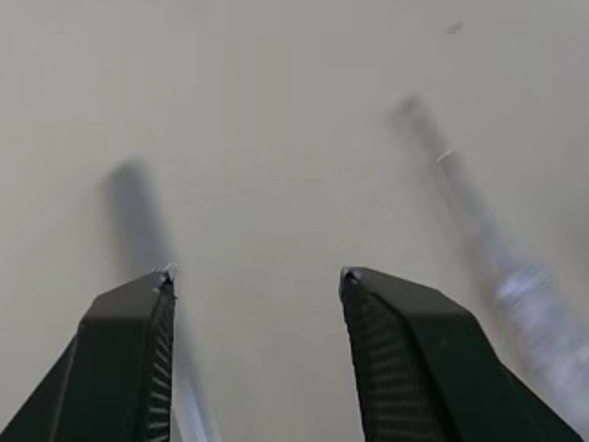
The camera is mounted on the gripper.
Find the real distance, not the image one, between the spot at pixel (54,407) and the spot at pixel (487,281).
5.9 inches.
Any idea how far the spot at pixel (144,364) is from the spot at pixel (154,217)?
4.5 inches.
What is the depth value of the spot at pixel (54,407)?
2.6 inches.
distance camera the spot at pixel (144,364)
2.7 inches.
